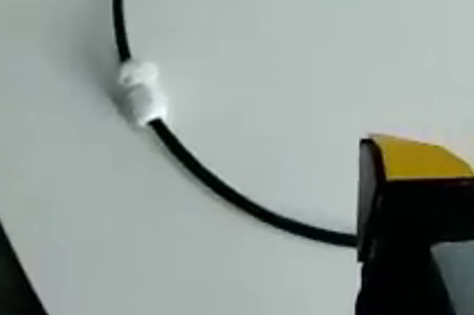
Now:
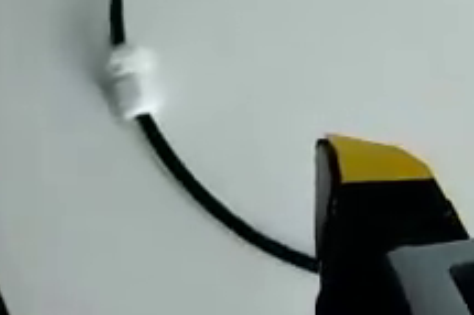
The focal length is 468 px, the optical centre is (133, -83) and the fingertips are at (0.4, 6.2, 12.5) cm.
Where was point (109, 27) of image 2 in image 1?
[115, 45]
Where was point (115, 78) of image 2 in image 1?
[127, 89]
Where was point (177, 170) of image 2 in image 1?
[195, 168]
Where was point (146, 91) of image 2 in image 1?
[155, 98]
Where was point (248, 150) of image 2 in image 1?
[260, 146]
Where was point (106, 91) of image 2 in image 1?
[119, 102]
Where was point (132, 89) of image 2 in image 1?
[142, 97]
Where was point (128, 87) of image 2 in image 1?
[139, 96]
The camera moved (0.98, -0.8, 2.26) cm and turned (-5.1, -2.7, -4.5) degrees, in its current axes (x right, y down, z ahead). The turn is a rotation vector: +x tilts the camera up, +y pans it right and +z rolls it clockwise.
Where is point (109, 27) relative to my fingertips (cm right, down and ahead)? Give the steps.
In image 1: (115, 45)
Lens distortion: too large to triangulate
Depth by eye ≈ 22.9 cm
Right of the camera = (x - centre x) × depth / focal length = (109 - 133) × 22.9 / 468 = -1.2 cm
Down from the camera = (y - centre y) × depth / focal length = (27 - (-83)) × 22.9 / 468 = 5.4 cm
Offset = (right, down, depth) - fingertips = (-1.2, 5.4, 22.9) - (0.4, 6.2, 12.5) = (-1.6, -0.8, 10.4) cm
Between the fingers? no
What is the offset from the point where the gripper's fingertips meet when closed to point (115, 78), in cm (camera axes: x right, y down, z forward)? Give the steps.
In image 1: (127, 89)
Lens distortion: small
With the camera's turn undone = (127, 89) rotated by (5.1, 2.7, 4.5) degrees = (137, 43)
Shift in y = 43 - 78 = -35 px
Pixels from centre = 43 - (-83) = 126 px
Depth = (focal length × move down - pixels from centre × move ahead) / shift = (468 × (-0.8) - 126 × 2.26) / (-35) = (-374.4 - 284.76) / (-35) = -659.16 / (-35) = 18.8 cm
Right of the camera ≈ -0.8 cm
Down from the camera ≈ 6.8 cm
Offset = (right, down, depth) - fingertips = (-0.8, 6.8, 18.8) - (0.4, 6.2, 12.5) = (-1.2, 0.6, 6.3) cm
Between the fingers? no
